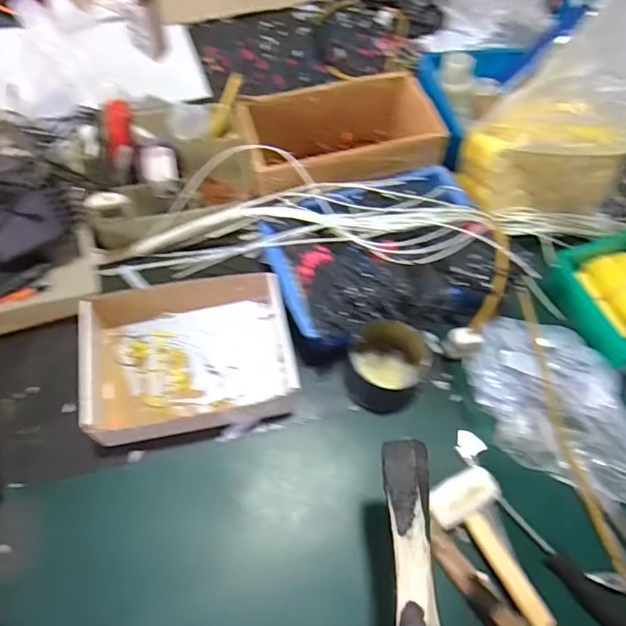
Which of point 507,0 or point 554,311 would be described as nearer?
point 554,311

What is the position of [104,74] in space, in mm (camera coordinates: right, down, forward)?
(-352, -403, 872)

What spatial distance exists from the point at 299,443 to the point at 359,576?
0.165 metres

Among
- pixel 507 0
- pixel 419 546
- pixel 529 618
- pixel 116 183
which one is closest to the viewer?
pixel 419 546

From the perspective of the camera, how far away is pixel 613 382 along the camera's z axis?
718 millimetres

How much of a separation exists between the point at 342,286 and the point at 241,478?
263mm

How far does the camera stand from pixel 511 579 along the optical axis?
0.577m

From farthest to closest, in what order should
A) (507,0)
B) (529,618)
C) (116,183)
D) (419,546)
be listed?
1. (507,0)
2. (116,183)
3. (529,618)
4. (419,546)

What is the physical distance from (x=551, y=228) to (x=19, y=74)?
0.893m

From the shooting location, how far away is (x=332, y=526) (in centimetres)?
60.2

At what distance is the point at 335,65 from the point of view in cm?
103.8

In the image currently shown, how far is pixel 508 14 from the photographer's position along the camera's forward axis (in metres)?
1.051

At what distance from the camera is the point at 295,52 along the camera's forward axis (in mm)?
1051

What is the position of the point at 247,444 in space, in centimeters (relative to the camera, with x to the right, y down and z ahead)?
(-8.2, 16.5, 65.1)

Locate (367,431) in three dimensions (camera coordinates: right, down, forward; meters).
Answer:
(0.071, 0.154, 0.671)

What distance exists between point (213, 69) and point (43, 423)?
0.718 meters

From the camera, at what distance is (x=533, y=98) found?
0.708m

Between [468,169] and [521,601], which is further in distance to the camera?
[468,169]

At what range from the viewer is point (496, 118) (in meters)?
0.753

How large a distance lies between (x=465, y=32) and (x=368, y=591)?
104.5 centimetres

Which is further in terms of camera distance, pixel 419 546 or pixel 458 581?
pixel 458 581

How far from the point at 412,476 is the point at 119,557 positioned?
1.176 feet

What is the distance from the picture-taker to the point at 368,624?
1.840 feet
